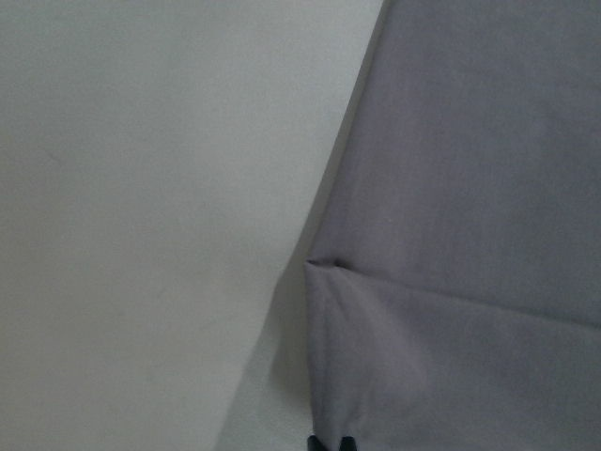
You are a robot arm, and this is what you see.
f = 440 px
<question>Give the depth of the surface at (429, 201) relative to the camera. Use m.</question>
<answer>About 0.211 metres.</answer>
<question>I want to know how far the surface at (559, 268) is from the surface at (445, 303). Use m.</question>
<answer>About 0.059 metres.</answer>
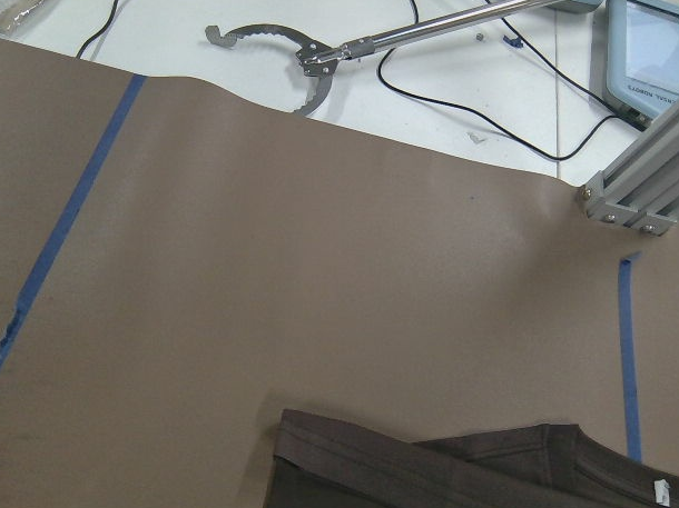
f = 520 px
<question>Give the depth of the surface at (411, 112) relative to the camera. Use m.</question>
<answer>About 0.580 metres.</answer>
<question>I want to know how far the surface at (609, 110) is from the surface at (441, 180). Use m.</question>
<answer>About 0.352 metres.</answer>
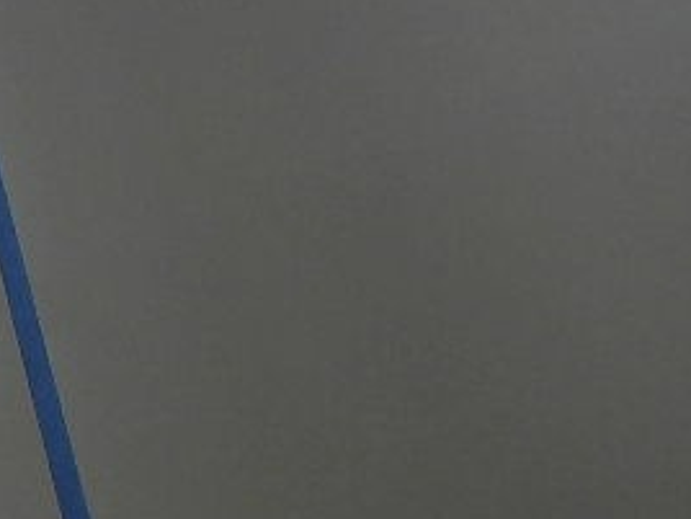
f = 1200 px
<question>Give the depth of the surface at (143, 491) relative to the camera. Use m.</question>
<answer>About 0.462 metres.</answer>
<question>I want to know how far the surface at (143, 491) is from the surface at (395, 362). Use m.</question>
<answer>About 0.106 metres.</answer>
